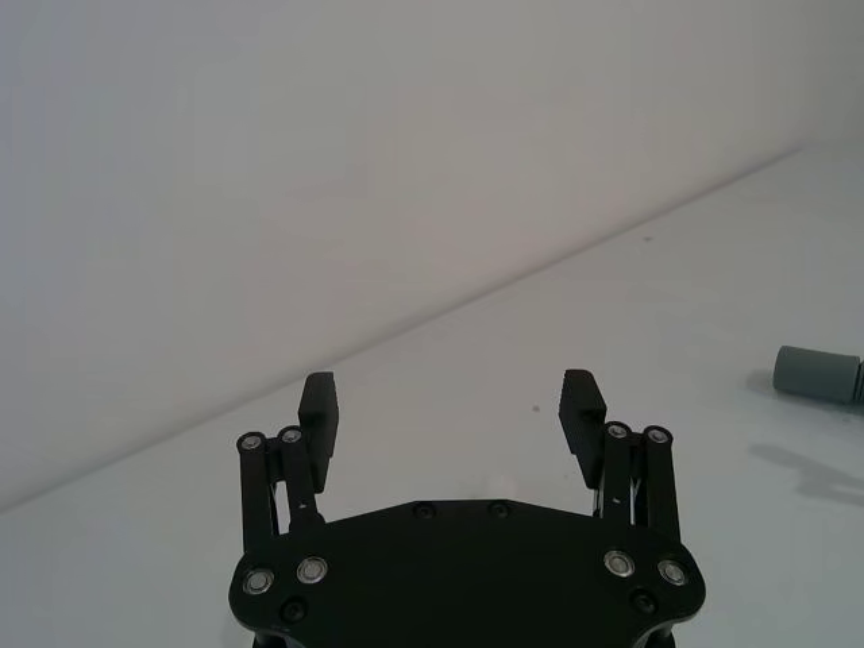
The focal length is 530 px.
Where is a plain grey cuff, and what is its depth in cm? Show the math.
Location: (818, 374)
Opposite edges: (816, 400), (824, 351)
Span in the image = √((824 − 816)² + (400 − 351)²) = 50 px
Physical span ≈ 3.1 cm
Depth = focal length × physical span ÷ span in the image = 530 × 3.1 ÷ 50 = 32.9 cm
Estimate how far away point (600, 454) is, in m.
0.14
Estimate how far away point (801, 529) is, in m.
0.26
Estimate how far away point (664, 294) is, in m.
0.48
